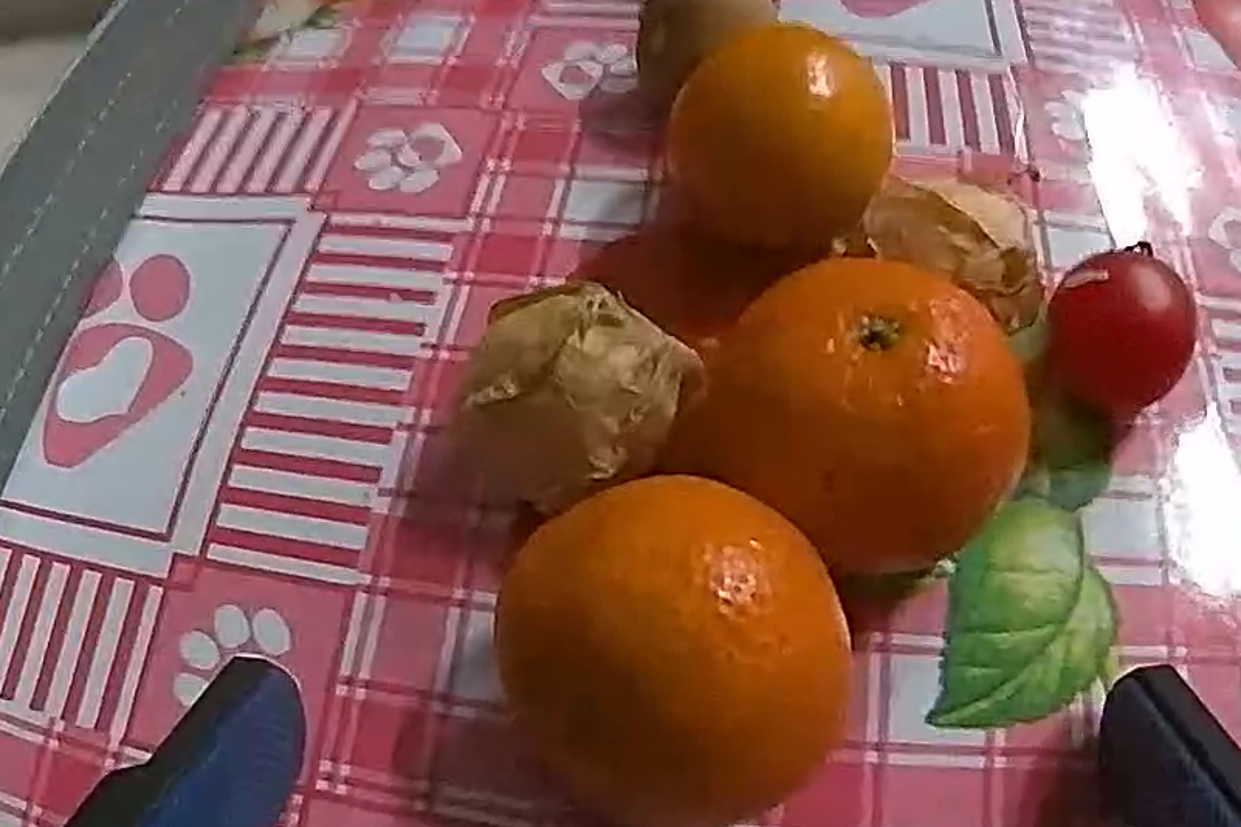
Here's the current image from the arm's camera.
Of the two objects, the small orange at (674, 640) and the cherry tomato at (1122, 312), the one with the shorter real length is the cherry tomato.
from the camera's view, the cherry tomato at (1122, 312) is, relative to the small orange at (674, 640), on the right.
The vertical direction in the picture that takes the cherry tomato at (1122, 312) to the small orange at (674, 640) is down.
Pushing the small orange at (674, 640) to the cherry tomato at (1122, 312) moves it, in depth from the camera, farther
